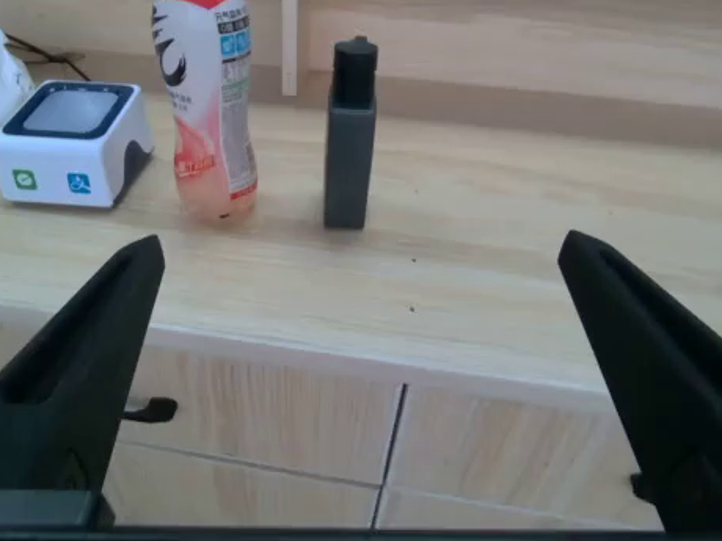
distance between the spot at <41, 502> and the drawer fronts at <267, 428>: 13.9 inches.
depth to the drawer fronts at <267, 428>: 15.6 inches.
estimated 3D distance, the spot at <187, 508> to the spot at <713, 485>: 21.7 inches.
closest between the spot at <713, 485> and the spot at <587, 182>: The spot at <713, 485>.
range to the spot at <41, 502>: 2.3 inches.
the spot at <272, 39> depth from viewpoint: 27.1 inches.
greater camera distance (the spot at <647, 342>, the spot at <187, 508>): The spot at <187, 508>.
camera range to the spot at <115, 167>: 16.3 inches.
